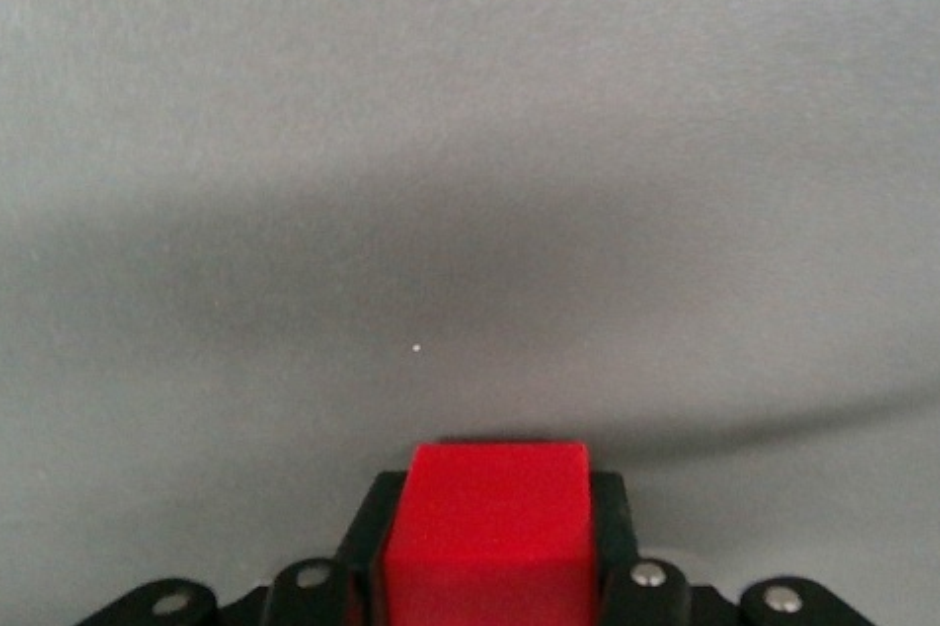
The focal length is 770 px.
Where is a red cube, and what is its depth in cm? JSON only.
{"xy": [490, 549], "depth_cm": 12.2}
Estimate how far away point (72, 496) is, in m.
0.162
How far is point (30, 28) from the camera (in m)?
0.135
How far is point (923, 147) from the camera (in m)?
0.143
